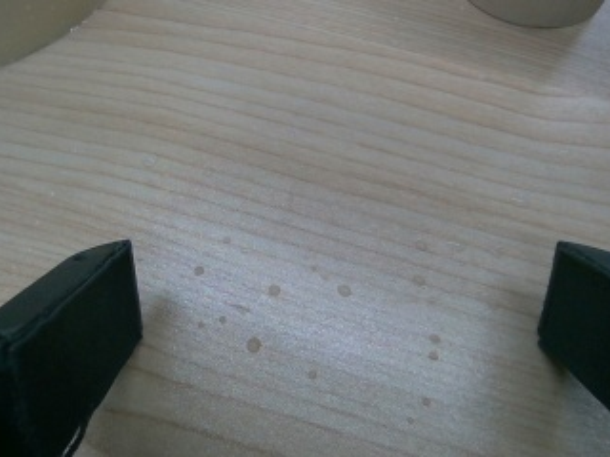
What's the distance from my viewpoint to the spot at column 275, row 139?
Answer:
0.122 metres
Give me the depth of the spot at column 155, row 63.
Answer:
0.136 metres
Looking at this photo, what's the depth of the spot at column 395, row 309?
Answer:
0.101 metres
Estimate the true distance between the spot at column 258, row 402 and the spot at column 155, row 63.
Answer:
0.111 metres
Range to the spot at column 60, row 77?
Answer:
0.133 metres
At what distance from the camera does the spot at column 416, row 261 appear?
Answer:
0.106 metres
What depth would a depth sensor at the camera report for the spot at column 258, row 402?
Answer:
0.092 metres
